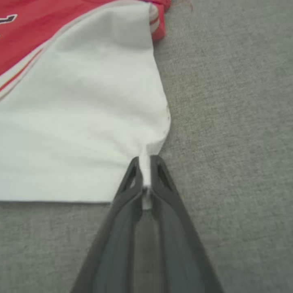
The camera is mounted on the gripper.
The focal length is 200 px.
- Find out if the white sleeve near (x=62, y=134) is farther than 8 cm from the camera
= yes
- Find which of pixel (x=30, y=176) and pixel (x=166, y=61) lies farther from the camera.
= pixel (x=166, y=61)
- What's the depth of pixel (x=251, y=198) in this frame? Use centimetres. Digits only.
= 8.6
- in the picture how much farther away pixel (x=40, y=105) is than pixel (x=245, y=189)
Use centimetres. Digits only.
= 2.7
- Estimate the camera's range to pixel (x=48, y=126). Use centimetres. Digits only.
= 11.1
